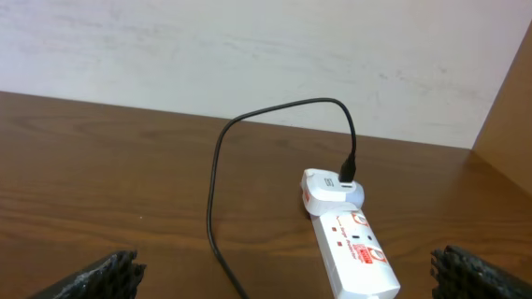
In the wrist camera frame, the gripper points at the white plug at (x=364, y=283) by going down.
Laterally, the white plug at (x=364, y=283) lies away from the gripper tips by 0.074 m to the right.
Aligning the TCP with the long thin black charger at (x=348, y=168) requires a shift to the right.
The camera sees the long thin black charger at (x=348, y=168) at a depth of 0.353 m.
